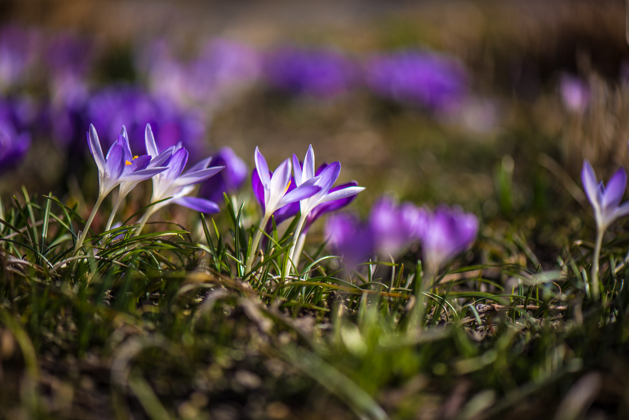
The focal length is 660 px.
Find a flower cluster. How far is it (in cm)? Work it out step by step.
Location: (403, 233)
Edges: (326, 234), (477, 230)
Size in pixels = √((477 − 326)² + (234 − 230)²) = 151 px
Actual size ≈ 8.6 cm
Depth = focal length × actual size / size in pixels = 660 × 8.6 / 151 = 37.6 cm
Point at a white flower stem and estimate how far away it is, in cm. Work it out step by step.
Location: (596, 264)
Edges: (594, 300), (599, 228)
Size in pixels = √((599 − 594)² + (300 − 228)²) = 72 px
Actual size ≈ 3.5 cm
Depth = focal length × actual size / size in pixels = 660 × 3.5 / 72 = 32.1 cm
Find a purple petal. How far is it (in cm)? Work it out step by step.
Location: (330, 205)
Edges: (304, 228), (357, 184)
Size in pixels = √((357 − 304)² + (228 − 184)²) = 69 px
Actual size ≈ 3.6 cm
Depth = focal length × actual size / size in pixels = 660 × 3.6 / 69 = 34.4 cm
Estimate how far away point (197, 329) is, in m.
0.29
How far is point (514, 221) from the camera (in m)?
0.48
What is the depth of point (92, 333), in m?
0.29
